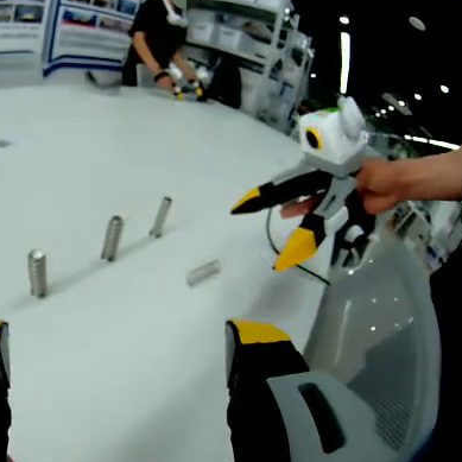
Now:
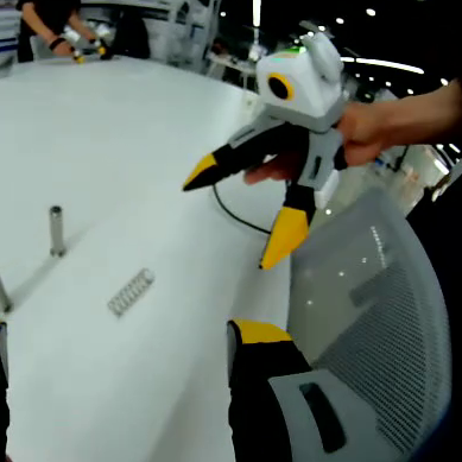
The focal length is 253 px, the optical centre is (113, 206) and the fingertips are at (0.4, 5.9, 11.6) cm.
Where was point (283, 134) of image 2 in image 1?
[315, 180]
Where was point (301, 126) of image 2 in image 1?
[328, 172]
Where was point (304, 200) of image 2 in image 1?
[316, 225]
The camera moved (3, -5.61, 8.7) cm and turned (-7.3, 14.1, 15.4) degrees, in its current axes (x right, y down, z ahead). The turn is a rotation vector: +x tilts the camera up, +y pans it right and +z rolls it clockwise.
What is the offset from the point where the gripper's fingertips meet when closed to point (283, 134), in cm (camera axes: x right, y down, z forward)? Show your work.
In image 1: (315, 180)
Lens distortion: too large to triangulate
Estimated depth ~ 19.7 cm
Right of the camera ~ 16.4 cm
Down from the camera ~ -6.9 cm
From the fingertips = (right, down, depth) - fingertips = (16.4, -6.9, 19.7) - (0.4, 5.9, 11.6) = (16.0, -12.8, 8.1) cm
Between the fingers? no
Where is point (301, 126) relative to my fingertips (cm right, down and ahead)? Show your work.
In image 1: (328, 172)
Lens distortion: too large to triangulate
Estimated depth ~ 17.5 cm
Right of the camera ~ 17.1 cm
Down from the camera ~ -7.3 cm
From the fingertips = (right, down, depth) - fingertips = (17.1, -7.3, 17.5) - (0.4, 5.9, 11.6) = (16.7, -13.2, 5.9) cm
Between the fingers? no
